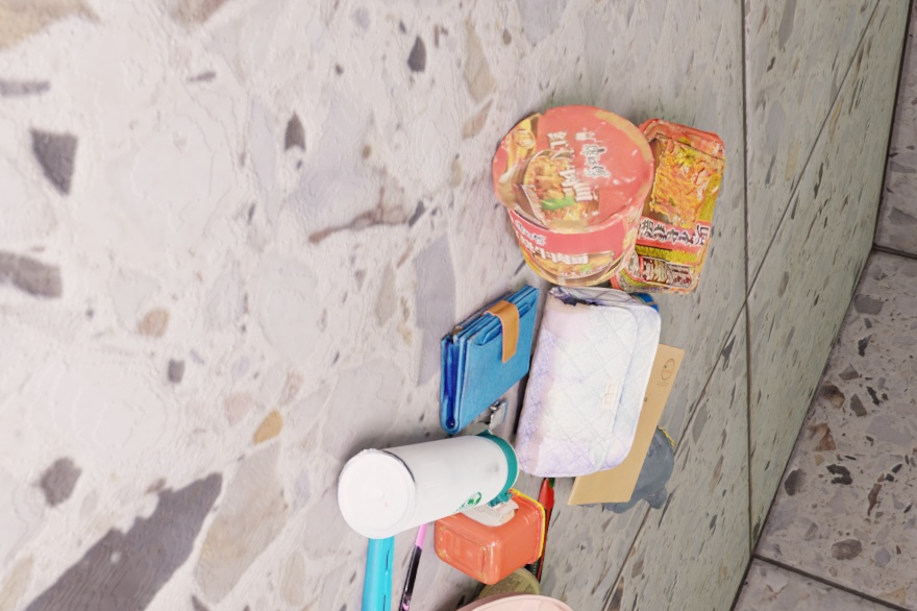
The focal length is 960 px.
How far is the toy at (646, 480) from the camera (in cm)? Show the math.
Edges: (664, 429), (607, 510)
True size: about 13.7 cm
Size in the image = sqrt((664 - 607)^2 + (510 - 429)^2) = 99 px
Distance = focal length * true size / size in the image = 960 * 13.7 / 99 = 132.8 cm
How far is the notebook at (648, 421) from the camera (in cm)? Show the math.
Edges: (682, 348), (584, 505)
True size: about 22.2 cm
Size in the image = sqrt((682 - 584)^2 + (505 - 348)^2) = 185 px
Distance = focal length * true size / size in the image = 960 * 22.2 / 185 = 115.2 cm
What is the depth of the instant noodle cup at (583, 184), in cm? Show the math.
Edges: (573, 105), (573, 286)
True size: about 16.2 cm
Size in the image = 286 - 105 = 181 px
Distance = focal length * true size / size in the image = 960 * 16.2 / 181 = 85.9 cm
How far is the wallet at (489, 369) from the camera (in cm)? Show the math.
Edges: (537, 288), (448, 434)
True size: about 15.8 cm
Size in the image = sqrt((537 - 448)^2 + (434 - 288)^2) = 171 px
Distance = focal length * true size / size in the image = 960 * 15.8 / 171 = 88.7 cm
